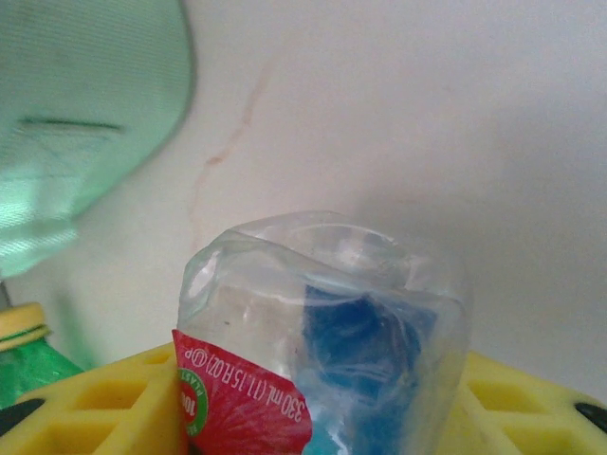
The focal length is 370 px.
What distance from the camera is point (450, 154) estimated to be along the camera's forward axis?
104 millimetres

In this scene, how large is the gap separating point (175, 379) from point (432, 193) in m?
0.083

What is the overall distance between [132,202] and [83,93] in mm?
75

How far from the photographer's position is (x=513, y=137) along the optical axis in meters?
0.096

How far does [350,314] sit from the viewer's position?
0.064 m

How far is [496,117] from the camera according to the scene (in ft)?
0.318

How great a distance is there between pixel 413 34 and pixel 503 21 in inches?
0.88

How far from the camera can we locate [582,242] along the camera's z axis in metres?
0.092

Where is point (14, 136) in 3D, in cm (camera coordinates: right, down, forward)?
(-8.6, -2.7, 11.1)

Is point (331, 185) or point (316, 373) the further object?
point (331, 185)

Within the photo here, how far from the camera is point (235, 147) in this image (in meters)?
0.144

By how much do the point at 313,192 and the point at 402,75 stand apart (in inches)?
1.82

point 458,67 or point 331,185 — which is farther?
point 331,185

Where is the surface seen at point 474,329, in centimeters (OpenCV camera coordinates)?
(5.1, 3.0, 10.9)

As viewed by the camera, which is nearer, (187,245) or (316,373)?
(316,373)

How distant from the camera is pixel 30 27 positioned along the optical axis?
97 mm

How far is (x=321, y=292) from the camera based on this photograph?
2.61 inches
